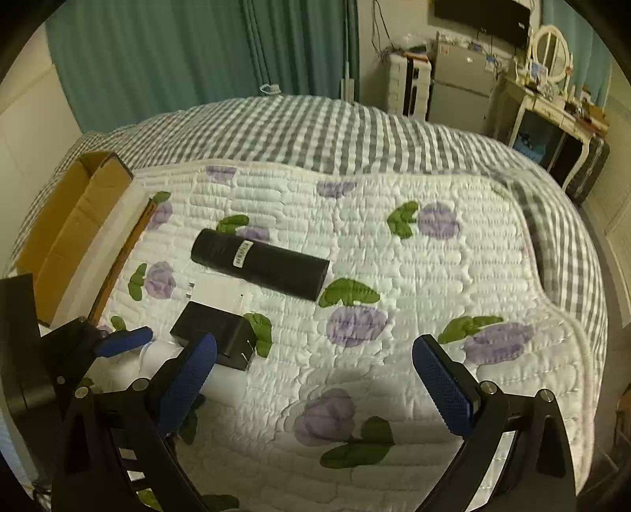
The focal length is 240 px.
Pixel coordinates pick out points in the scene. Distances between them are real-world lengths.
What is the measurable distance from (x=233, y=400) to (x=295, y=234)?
17.1 cm

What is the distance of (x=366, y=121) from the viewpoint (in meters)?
0.32

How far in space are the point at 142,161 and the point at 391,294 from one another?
45.8 cm

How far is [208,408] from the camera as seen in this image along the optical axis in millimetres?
166

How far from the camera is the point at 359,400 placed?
129mm

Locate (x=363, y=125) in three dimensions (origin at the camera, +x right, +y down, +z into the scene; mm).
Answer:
(71, -206, 312)

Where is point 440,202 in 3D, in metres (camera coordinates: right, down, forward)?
(0.127, -0.063, 0.218)

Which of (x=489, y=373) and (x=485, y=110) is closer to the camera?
(x=489, y=373)

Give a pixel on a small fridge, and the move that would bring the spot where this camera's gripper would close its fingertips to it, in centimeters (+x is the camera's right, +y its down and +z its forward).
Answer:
(462, 87), offset (92.4, -115.7, 87.8)

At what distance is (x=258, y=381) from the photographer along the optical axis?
0.18 meters

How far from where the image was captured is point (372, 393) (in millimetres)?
129

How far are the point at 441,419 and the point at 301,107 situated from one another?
421mm

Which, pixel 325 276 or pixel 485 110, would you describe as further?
pixel 485 110

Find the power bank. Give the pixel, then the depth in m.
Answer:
[260,264], 0.223 m

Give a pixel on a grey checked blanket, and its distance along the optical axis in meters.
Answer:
(316, 130), 0.295 meters

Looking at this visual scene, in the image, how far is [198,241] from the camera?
24.3 cm

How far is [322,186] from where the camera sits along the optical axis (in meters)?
0.26

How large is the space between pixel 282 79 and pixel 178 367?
7.706 ft

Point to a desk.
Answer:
(552, 114)

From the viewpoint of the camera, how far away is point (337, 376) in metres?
0.16

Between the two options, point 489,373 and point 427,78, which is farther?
point 427,78

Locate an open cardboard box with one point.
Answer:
[75, 221]
